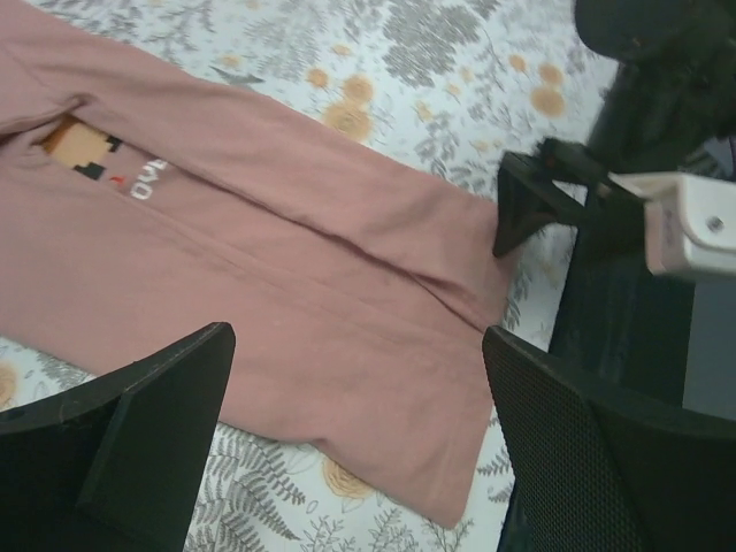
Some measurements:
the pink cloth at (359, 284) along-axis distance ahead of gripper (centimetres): 14
